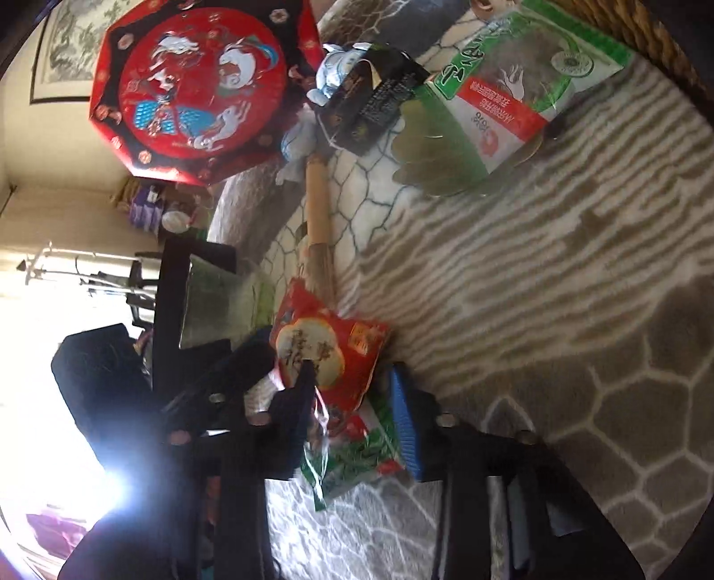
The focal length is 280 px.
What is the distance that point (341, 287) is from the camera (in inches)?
6.37

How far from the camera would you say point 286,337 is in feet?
0.424

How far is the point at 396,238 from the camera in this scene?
0.130 m

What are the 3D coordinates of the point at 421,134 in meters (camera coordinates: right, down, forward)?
(0.034, -0.080, 0.112)

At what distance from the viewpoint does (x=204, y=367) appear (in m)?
0.309

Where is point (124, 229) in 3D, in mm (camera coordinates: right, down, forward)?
(-1848, -570, 1610)

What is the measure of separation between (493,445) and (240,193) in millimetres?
513

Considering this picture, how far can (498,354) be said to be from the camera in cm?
8.5

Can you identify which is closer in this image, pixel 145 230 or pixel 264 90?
pixel 264 90

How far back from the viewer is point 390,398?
117 mm

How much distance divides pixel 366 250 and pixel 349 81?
0.111 m

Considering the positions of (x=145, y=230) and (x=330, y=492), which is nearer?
(x=330, y=492)

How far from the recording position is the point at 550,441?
0.208ft

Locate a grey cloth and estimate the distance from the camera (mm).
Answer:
[579,267], 63 mm

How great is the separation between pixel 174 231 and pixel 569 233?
2.246 meters

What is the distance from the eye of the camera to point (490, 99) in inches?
2.91

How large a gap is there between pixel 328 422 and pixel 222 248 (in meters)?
0.351

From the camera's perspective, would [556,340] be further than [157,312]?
No
